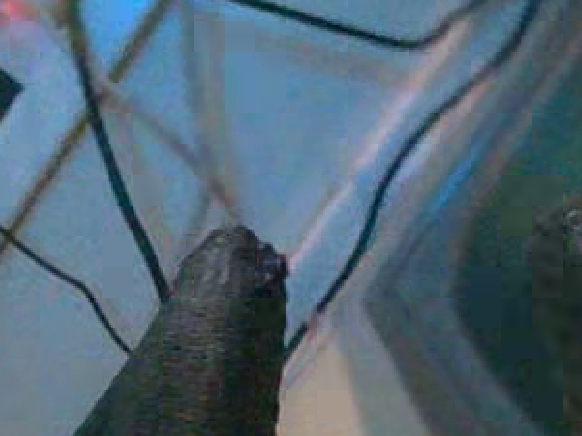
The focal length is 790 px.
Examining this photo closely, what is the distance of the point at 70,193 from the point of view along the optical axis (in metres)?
0.491

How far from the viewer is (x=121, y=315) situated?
0.502 meters

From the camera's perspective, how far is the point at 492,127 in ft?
1.428

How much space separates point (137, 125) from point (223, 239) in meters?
0.405

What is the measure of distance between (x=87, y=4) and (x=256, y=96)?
0.113 metres

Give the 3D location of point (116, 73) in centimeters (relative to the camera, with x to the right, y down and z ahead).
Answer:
(-10.6, -8.7, 48.2)

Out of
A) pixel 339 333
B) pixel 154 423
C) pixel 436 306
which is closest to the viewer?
pixel 154 423

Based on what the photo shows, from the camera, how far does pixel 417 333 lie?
14.79 inches

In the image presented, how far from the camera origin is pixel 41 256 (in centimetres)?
49.8

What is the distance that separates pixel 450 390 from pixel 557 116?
0.182 m

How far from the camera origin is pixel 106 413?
7.1 centimetres

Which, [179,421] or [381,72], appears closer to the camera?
[179,421]

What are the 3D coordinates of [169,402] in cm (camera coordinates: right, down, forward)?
(-1.0, 1.6, 6.8)

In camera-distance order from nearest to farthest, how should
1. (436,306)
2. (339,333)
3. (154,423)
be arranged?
(154,423)
(436,306)
(339,333)

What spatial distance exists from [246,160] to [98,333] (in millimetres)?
144

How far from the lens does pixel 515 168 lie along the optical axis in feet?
1.362

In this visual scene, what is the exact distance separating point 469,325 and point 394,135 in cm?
18.6

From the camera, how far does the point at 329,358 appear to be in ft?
1.501

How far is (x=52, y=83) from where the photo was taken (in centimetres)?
46.5

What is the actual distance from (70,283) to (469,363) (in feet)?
0.915

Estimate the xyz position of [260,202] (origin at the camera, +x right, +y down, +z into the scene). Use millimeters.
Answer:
(-19, -9, 512)

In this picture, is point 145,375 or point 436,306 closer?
point 145,375

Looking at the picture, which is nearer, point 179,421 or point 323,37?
point 179,421
